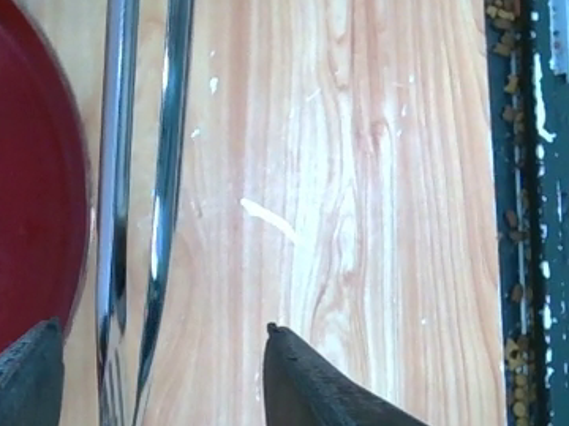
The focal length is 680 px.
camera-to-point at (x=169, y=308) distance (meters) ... 0.309
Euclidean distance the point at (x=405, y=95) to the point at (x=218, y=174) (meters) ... 0.101
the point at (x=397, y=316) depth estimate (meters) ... 0.332
